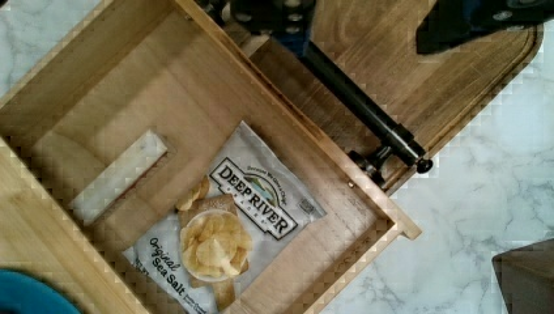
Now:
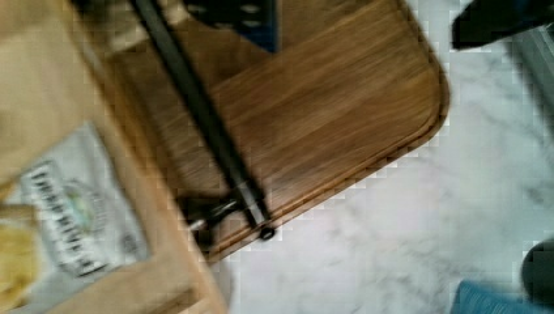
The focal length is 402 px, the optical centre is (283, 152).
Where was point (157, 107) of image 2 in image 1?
[289, 97]
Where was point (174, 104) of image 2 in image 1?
[302, 90]
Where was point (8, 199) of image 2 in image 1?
[210, 192]
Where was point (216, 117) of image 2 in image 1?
[354, 83]
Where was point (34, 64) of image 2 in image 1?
[187, 89]
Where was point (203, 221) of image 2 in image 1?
[371, 166]
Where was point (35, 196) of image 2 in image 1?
[229, 186]
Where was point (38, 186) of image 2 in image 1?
[226, 178]
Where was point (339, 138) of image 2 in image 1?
[450, 78]
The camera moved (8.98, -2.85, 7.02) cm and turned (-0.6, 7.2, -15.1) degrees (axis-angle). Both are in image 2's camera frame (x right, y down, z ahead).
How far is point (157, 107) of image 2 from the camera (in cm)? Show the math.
Same point in image 1: (289, 97)
Lens distortion: small
With the camera's turn undone = (289, 97) rotated by (0.6, -7.2, 15.1) degrees = (254, 89)
Shift in x = 254 - 157 = 97 px
Pixels from centre = 254 - 283 = -29 px
Depth = (focal length * move right - pixels from centre * move ahead) / shift = (402 * 8.98 - (-29) * 7.02) / 97 = (3609.96 - (-203.58)) / 97 = 3813.54 / 97 = 39.3 cm
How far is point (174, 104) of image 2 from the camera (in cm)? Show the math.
Same point in image 1: (302, 90)
Lens distortion: small
With the camera's turn undone = (302, 90) rotated by (0.6, -7.2, 15.1) degrees = (268, 86)
Shift in x = 268 - 174 = 94 px
Pixels from centre = 268 - 283 = -15 px
Depth = (focal length * move right - pixels from centre * move ahead) / shift = (402 * 8.98 - (-15) * 7.02) / 94 = (3609.96 - (-105.3)) / 94 = 3715.26 / 94 = 39.5 cm
